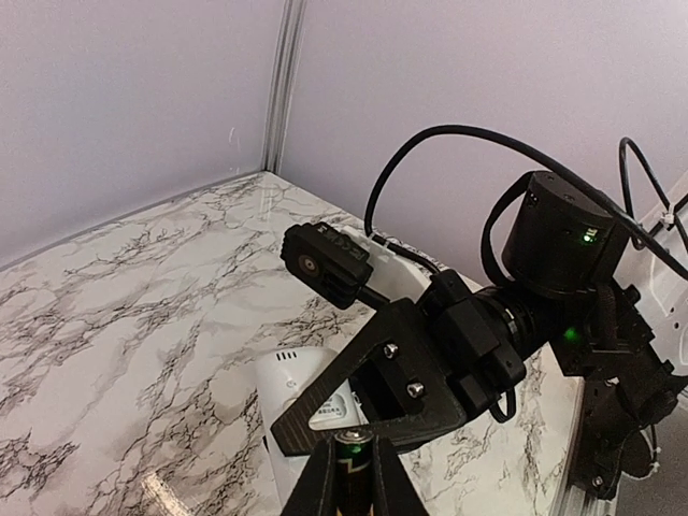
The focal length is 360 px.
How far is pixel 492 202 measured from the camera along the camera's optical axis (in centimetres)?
56.0

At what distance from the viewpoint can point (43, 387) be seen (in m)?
0.262

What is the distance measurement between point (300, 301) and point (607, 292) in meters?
0.350

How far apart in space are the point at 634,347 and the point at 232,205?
1.980ft

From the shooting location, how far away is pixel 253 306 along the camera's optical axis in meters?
0.429

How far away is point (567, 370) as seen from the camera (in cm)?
21.2

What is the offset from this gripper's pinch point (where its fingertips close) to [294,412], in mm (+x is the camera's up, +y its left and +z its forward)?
(-8, 24, 48)

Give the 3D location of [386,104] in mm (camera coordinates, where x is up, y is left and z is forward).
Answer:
(286, -64, 601)

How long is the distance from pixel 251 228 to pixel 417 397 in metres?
0.471

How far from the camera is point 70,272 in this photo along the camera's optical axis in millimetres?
394

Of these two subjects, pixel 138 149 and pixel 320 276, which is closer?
pixel 320 276

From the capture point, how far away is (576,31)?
37.6 cm

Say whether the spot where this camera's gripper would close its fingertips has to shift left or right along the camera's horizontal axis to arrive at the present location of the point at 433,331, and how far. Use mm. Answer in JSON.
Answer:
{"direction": "right", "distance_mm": 37}

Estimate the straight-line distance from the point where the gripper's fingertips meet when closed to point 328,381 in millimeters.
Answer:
58

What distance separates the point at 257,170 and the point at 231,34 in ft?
1.033

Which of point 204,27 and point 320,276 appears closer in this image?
point 320,276

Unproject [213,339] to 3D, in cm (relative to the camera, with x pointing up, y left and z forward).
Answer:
(-8.1, 15.1, 37.5)

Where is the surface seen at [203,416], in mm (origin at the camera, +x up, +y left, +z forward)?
(-140, 136, 298)

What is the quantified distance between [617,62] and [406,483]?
0.574 m

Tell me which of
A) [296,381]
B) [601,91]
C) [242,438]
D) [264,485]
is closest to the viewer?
[296,381]

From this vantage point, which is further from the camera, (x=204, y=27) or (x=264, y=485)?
(x=204, y=27)

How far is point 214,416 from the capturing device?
0.990ft

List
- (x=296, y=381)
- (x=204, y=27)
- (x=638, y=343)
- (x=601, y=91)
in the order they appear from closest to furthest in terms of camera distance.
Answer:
1. (x=296, y=381)
2. (x=638, y=343)
3. (x=601, y=91)
4. (x=204, y=27)

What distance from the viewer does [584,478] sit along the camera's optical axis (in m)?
0.292

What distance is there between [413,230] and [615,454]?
0.500m

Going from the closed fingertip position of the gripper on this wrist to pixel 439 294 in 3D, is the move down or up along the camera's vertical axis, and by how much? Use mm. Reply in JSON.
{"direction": "up", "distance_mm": 40}

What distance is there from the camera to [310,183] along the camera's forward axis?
768 millimetres
